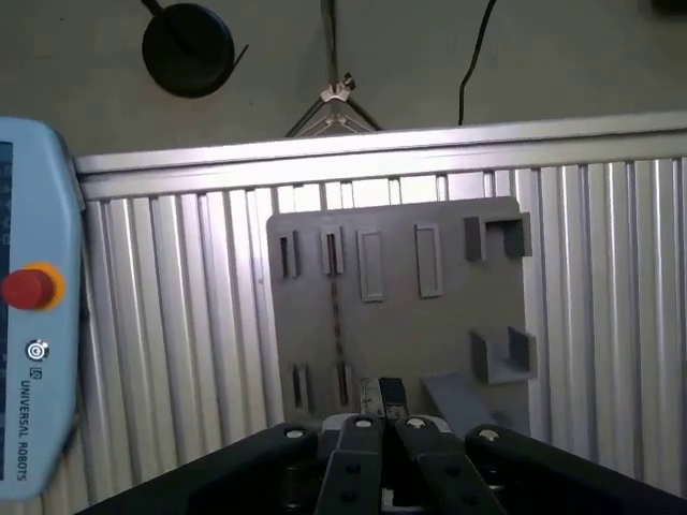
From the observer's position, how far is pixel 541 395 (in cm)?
36.5

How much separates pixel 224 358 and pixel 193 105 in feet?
3.184

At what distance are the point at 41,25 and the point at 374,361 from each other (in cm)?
133.8

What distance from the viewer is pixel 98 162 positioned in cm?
34.2

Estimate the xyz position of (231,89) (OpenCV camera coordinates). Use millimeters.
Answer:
(-301, -460, 1127)

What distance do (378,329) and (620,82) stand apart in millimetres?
1210

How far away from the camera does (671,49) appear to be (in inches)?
45.12

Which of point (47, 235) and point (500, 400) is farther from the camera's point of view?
point (500, 400)

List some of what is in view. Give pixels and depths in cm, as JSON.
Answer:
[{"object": "grey tray", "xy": [451, 312], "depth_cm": 34.9}, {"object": "teach pendant", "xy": [31, 321], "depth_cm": 31.7}]

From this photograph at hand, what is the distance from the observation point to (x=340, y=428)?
0.118m

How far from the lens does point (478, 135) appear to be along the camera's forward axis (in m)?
0.349

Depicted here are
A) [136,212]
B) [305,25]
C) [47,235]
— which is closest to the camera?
[47,235]

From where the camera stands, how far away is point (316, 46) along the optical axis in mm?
1119

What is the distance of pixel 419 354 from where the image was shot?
0.351 meters

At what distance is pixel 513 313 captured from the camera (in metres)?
0.352

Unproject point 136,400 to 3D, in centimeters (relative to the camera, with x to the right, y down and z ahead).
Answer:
(-17.5, 11.7, 35.6)

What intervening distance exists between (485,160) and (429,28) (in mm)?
947

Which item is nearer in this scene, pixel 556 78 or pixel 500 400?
pixel 500 400
